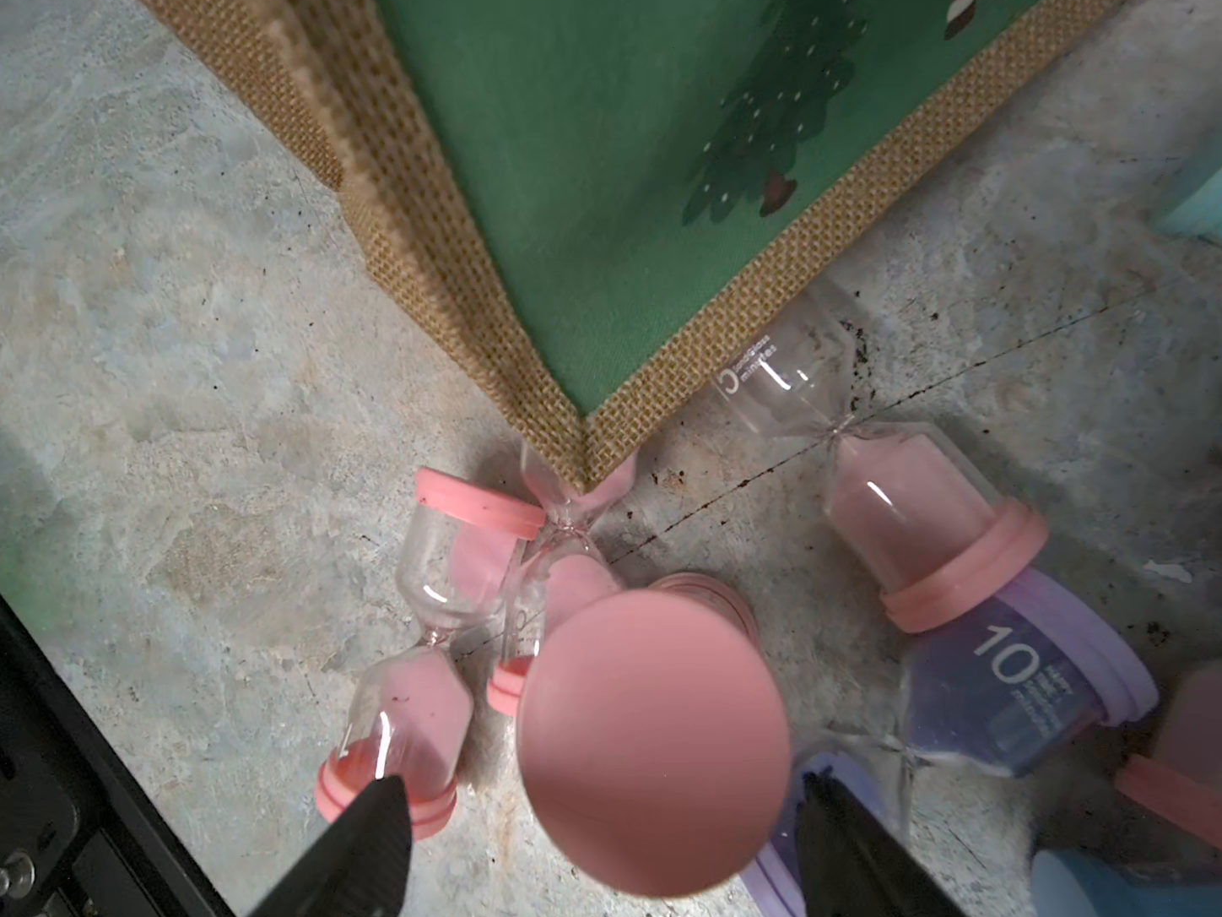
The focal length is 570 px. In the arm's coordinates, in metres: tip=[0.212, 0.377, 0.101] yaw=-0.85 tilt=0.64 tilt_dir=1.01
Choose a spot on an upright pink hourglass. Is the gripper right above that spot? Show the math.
Upright pink hourglass: at (651, 741)
Spot straight below the gripper: (597, 812)
Offset right in the image ~ 0.010 m
Offset up in the image ~ 0.013 m
Image right, in the arm's axes = (cos(yaw), sin(yaw)) = (cos(-0.85), sin(-0.85)) = (0.660, -0.751)
Image up, in the arm's axes = (-sin(yaw), cos(yaw)) = (0.751, 0.660)
Move = offset right * image right + offset up * image up = 0.010 * (0.660, -0.751) + 0.013 * (0.751, 0.660) = (0.016, 0.001) m
Target = tip + move = (0.212, 0.377) + (0.016, 0.001) = (0.228, 0.378) m
Distance to move = sqrt(0.016**2 + 0.001**2) = 0.016 m
Lined up (within 0.02 m)? 0.016 < 0.02, so yes
